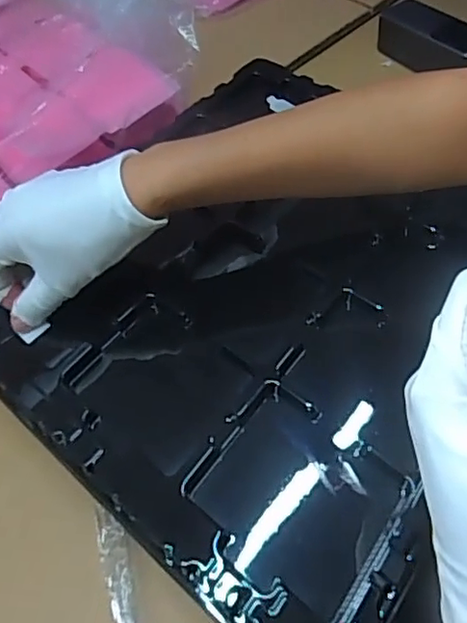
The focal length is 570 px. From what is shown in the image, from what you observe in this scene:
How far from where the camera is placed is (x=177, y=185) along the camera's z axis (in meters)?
0.345

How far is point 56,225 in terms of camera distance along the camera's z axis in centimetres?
35.4

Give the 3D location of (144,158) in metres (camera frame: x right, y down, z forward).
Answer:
(-0.058, -0.103, 0.361)

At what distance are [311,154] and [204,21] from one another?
0.426m

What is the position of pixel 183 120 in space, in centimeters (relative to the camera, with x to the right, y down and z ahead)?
(-4.6, -17.8, 49.8)

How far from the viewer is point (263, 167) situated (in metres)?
0.344

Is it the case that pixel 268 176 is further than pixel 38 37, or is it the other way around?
pixel 38 37

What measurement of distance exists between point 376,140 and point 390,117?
16 mm

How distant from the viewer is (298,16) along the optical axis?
26.99 inches

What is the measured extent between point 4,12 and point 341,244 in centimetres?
44.8

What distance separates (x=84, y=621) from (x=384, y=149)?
1.612 feet

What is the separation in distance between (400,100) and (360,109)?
25mm

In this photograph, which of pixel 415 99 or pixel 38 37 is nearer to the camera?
pixel 415 99

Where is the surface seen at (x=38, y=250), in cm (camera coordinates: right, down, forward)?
(-12.0, -4.2, 35.9)

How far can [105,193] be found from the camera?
34.6 cm

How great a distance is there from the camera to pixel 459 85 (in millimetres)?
318

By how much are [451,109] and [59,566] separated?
0.531 metres

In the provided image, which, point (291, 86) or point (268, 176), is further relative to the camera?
point (291, 86)

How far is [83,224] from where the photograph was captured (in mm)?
349

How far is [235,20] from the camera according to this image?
67.5cm

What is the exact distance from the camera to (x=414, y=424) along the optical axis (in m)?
0.227
